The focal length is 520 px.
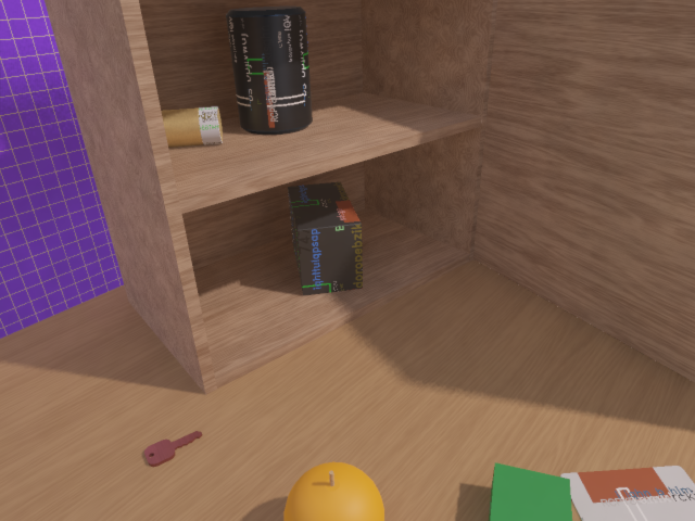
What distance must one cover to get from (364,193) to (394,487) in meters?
0.464

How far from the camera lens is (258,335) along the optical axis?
1.621 ft

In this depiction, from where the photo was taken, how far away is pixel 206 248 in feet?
2.010

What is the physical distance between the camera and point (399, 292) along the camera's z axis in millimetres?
562

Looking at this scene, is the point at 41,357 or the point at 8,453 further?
the point at 41,357

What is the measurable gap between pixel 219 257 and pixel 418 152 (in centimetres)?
27.4

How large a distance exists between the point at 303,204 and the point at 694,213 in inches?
14.22

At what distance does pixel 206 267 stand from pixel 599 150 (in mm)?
433

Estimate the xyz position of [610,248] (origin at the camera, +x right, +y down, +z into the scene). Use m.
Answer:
(0.235, -0.011, 0.463)

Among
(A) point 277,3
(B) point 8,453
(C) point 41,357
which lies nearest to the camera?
(B) point 8,453

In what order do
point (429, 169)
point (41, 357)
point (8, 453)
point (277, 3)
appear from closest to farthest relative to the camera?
point (8, 453)
point (41, 357)
point (277, 3)
point (429, 169)

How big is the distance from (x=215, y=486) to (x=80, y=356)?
8.61 inches

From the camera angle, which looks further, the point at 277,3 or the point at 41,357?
the point at 277,3

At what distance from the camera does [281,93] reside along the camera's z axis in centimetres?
48.6

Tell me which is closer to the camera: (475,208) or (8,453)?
(8,453)

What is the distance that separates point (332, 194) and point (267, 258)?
4.49 inches

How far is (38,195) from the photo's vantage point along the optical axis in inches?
28.06

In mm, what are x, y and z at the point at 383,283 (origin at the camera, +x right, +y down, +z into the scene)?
(40, 26, 570)

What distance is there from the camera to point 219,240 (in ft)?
2.035

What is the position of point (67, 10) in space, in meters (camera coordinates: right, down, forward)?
(-0.208, -0.186, 0.386)

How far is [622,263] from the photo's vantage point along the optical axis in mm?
457

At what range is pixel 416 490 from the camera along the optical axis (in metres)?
0.353

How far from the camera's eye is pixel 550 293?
539 mm
